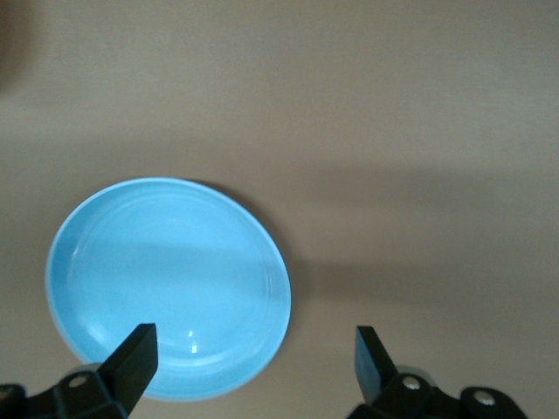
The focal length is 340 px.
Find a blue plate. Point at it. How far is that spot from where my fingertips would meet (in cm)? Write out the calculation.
Where the fingertips would meet: at (259, 333), depth ≈ 16.4 cm
Blue plate: at (166, 252), depth ≈ 28.2 cm
Forward = object depth - fingertip depth = 28.2 - 16.4 = 11.8 cm
Right of the fingertips ≈ -8.5 cm
Down from the fingertips ≈ -2.5 cm
Straight-line distance = sqrt(forward^2 + right^2 + down^2) = sqrt(11.8^2 + (-8.5)^2 + (-2.5)^2) = 14.8 cm
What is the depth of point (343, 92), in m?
0.25
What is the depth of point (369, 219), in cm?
27.4
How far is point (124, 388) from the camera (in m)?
0.12
